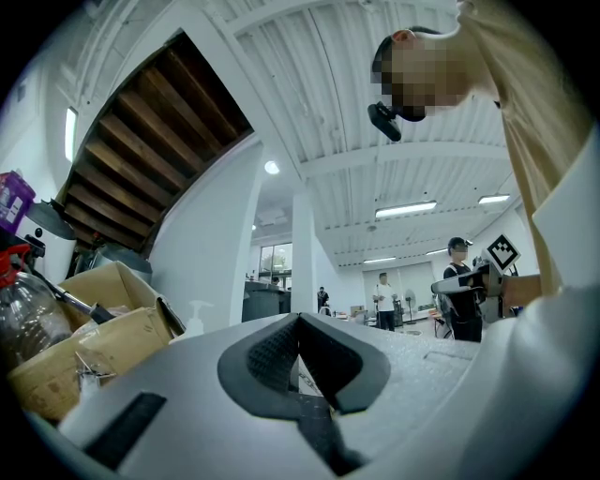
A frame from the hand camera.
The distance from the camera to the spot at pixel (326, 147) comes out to 1.63 metres.
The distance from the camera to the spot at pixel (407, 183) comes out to 2.05 metres.
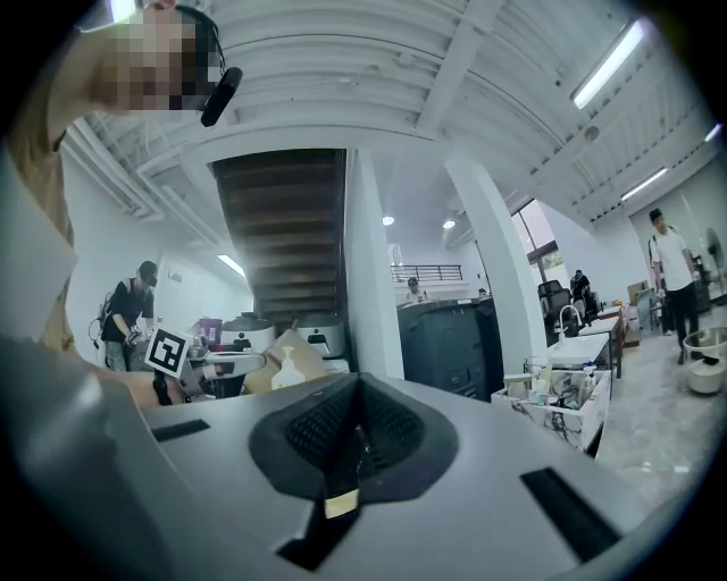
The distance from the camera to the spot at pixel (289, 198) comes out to 1.64 metres.
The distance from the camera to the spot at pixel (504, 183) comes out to 1.62 metres.
